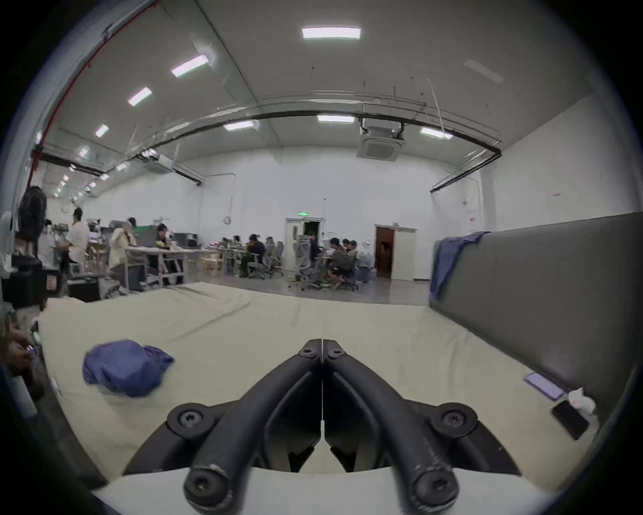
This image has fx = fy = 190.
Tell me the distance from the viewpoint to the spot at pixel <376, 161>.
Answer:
That's 7.01 m.
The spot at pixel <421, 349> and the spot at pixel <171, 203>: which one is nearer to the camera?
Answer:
The spot at pixel <421, 349> is nearer.
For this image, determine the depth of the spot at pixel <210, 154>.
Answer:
Roughly 7.42 m from the viewpoint.
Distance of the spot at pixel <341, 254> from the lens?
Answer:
The spot at pixel <341, 254> sits about 4.36 m away.
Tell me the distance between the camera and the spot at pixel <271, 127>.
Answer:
It's 5.82 m away.
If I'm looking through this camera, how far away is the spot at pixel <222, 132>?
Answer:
Estimated at 5.78 m.
